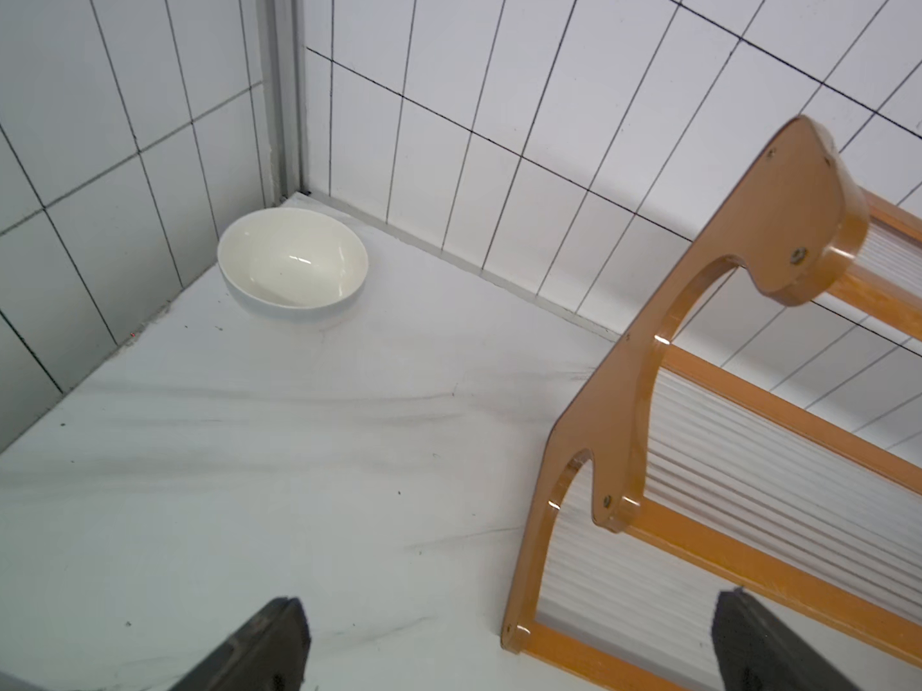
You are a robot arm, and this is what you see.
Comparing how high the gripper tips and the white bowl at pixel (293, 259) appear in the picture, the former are lower.
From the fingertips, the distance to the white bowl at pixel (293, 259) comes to 437 mm.
